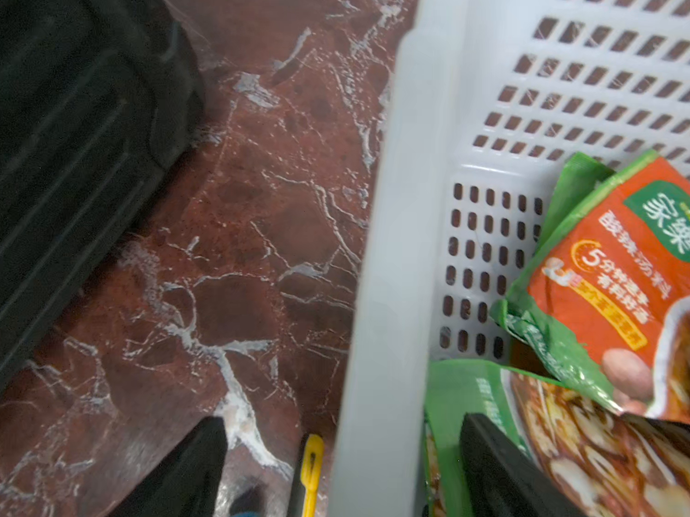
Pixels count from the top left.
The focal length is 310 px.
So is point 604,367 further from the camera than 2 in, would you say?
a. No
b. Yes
b.
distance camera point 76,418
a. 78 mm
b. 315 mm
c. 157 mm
c.
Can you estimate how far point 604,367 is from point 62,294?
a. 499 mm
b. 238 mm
b.
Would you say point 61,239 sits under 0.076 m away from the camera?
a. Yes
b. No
b.
